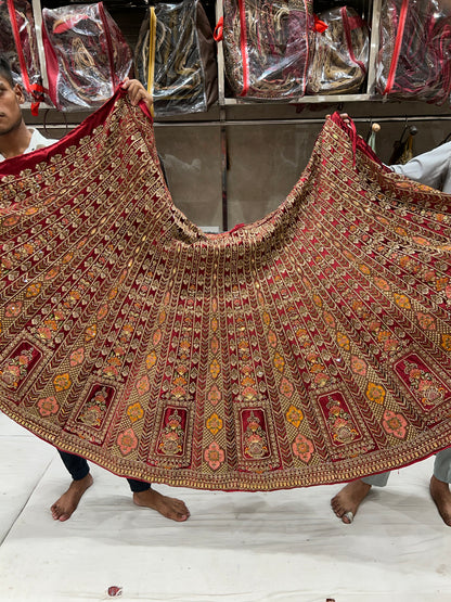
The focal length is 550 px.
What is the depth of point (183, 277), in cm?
193.2
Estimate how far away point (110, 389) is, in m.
1.871
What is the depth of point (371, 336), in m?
1.802
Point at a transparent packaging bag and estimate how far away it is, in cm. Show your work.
Location: (339, 53)
Endpoints: (331, 93), (349, 7)
Apparent size = sqrt((349 - 331)^2 + (93 - 7)^2) = 88 px
Real size ≈ 40.0 cm
Distance from the camera = focal length * real size / apparent size = 550 * 40.0 / 88 = 250.0 cm
